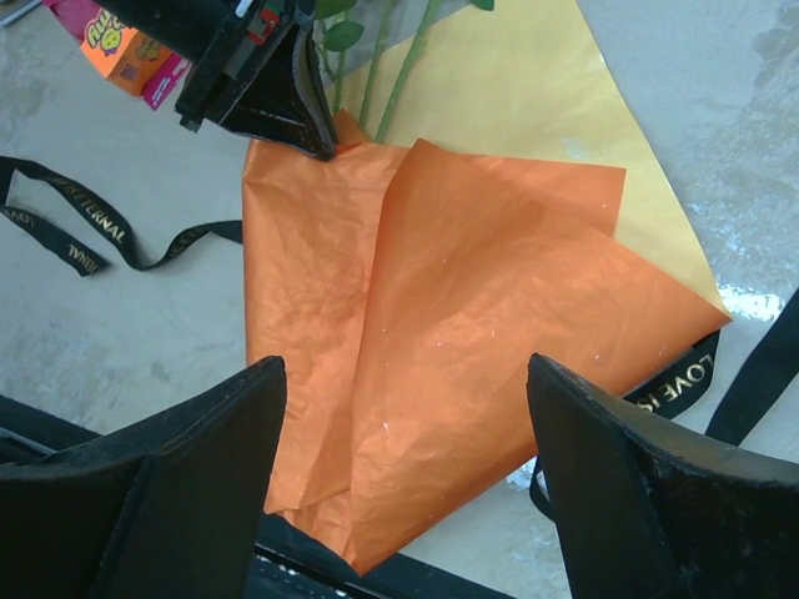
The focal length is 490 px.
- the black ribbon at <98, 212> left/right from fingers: left 0.282 meters
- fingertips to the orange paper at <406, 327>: 0.148 meters
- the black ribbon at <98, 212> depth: 0.442 meters
